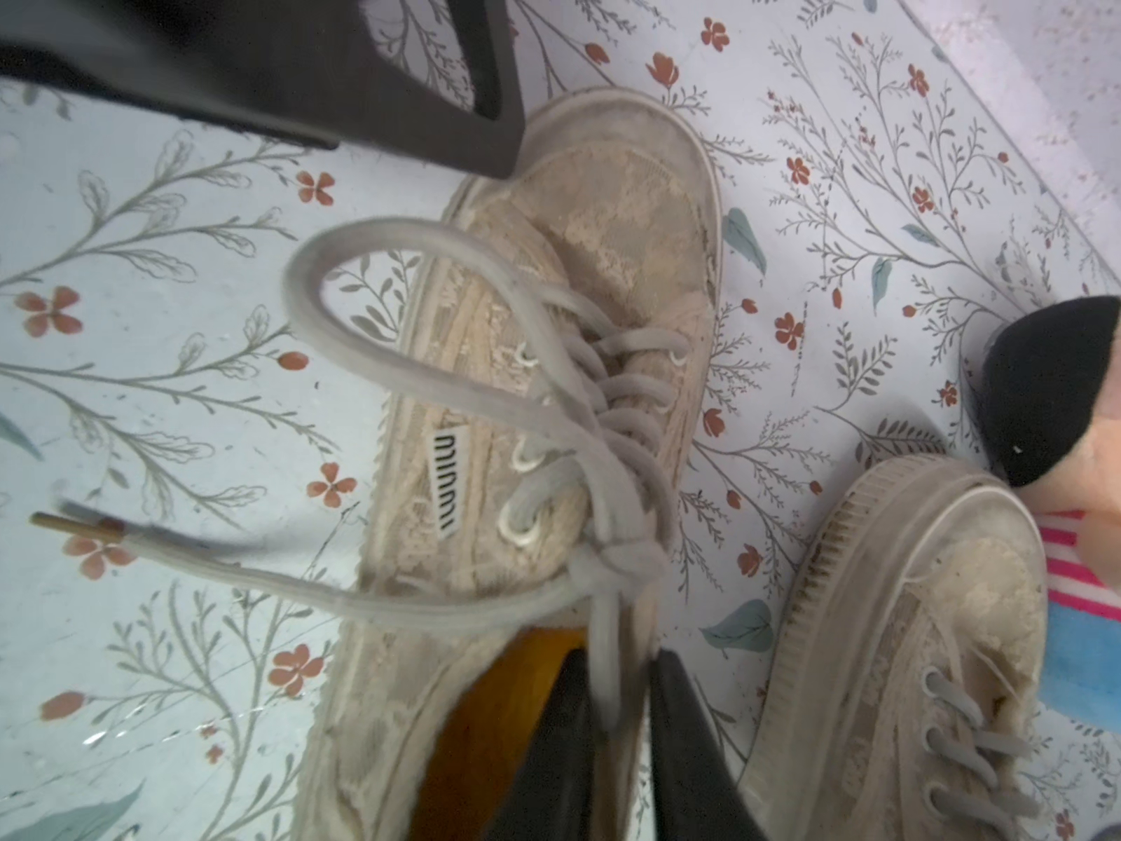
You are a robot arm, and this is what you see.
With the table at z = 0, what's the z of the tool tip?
Approx. 7.8 centimetres

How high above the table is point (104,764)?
Approx. 0.0 centimetres

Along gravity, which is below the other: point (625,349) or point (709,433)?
Point (709,433)

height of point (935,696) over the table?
Approx. 5.2 centimetres

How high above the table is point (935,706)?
Approx. 5.3 centimetres

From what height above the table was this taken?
Approx. 17.3 centimetres

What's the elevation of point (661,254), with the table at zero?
Approx. 4.7 centimetres

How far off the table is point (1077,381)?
Approx. 6.4 centimetres

